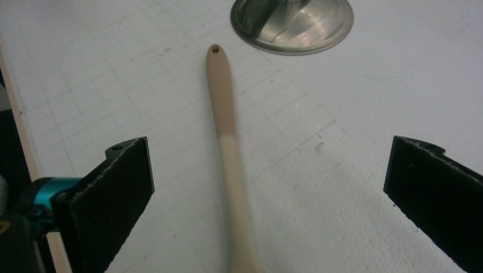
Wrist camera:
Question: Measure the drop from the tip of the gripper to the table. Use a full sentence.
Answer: The fingertips are 9.0 centimeters off the table.

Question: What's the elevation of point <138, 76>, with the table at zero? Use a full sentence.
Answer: Relative to the table, the height of point <138, 76> is 0.0 centimeters.

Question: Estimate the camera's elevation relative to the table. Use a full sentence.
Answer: The camera is 19.1 centimeters above the table.

